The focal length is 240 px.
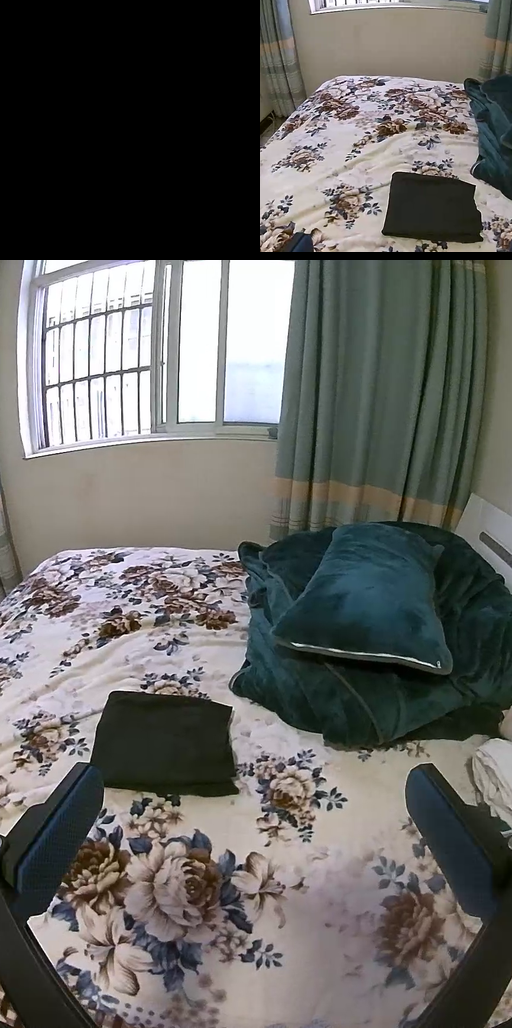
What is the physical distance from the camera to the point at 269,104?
241.4 centimetres

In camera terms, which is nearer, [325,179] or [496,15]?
[325,179]

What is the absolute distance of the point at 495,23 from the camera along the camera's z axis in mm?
1436

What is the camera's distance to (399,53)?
1.875 meters

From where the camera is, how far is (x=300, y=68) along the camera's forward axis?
2.268 meters

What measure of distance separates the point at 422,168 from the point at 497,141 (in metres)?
0.361

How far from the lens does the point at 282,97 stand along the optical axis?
2301 millimetres

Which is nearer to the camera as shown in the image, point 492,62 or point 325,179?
point 325,179

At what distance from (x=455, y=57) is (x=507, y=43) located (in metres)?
0.419

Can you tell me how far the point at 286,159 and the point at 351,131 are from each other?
1.203ft

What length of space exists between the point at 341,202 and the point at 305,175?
23.8 centimetres

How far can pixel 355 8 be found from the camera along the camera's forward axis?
180.2 cm

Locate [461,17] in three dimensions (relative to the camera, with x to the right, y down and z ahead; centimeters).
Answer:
(52.3, -81.7, 157.3)

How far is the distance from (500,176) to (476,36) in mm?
1163

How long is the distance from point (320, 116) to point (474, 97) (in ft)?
3.000

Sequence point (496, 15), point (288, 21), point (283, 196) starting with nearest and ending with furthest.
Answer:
point (283, 196), point (496, 15), point (288, 21)

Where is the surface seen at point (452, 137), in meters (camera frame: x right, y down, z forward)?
(0.330, 0.054, 1.155)

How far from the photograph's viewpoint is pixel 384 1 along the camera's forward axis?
1927mm

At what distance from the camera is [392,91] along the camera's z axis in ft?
5.249

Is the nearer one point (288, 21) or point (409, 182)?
point (409, 182)

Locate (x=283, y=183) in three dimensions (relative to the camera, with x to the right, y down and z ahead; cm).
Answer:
(-45.6, 23.7, 96.2)

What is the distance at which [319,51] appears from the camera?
82.77 inches

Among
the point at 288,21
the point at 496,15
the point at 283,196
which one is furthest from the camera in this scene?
the point at 288,21
